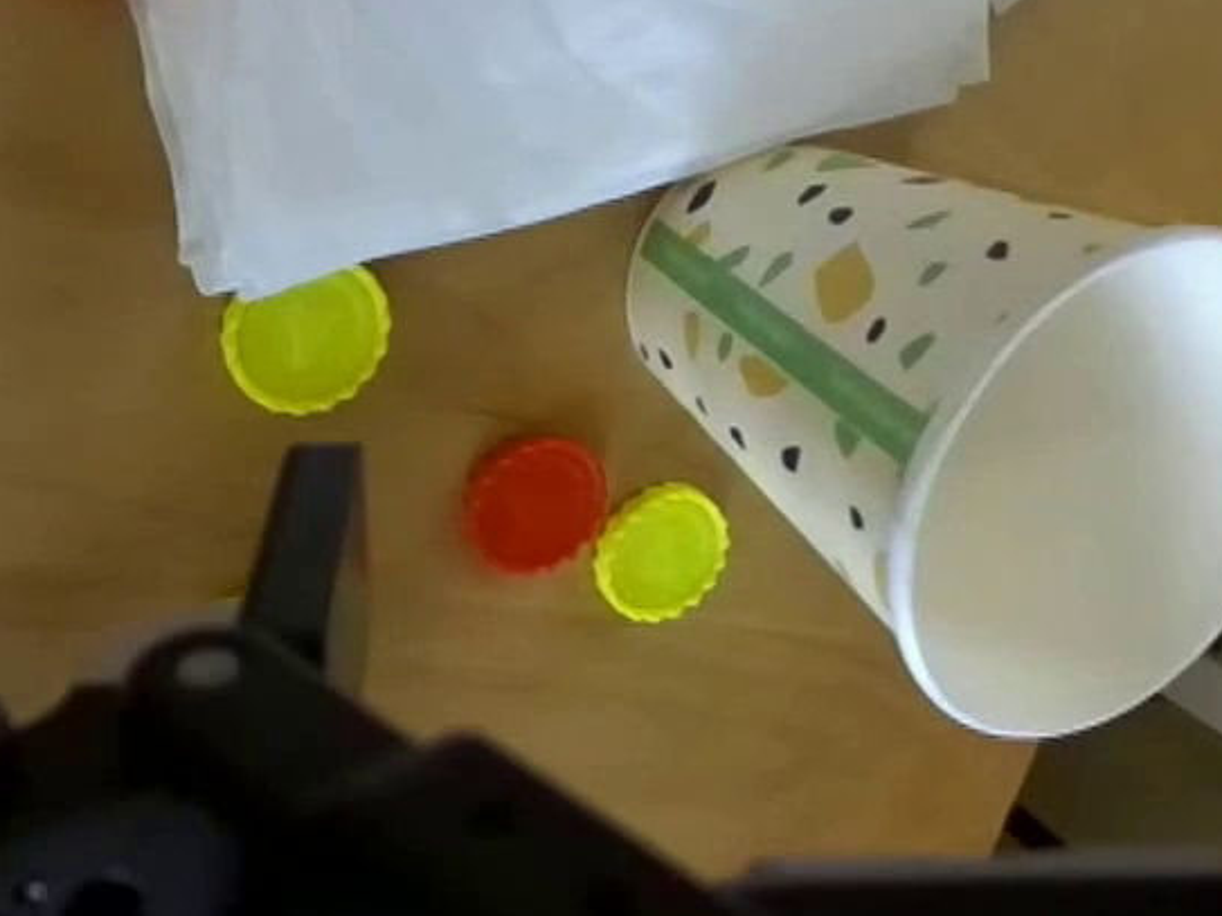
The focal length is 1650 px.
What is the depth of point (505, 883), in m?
0.087
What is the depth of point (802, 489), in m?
0.279
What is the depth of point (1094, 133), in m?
0.380
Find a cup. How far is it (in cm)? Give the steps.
Location: (1022, 451)
Opposite edges: (907, 668), (1006, 194)
Apparent size = √((1006 − 907)² + (668 − 194)²) = 484 px
Actual size ≈ 7.8 cm
Depth = focal length × actual size / apparent size = 1650 × 7.8 / 484 = 26.6 cm
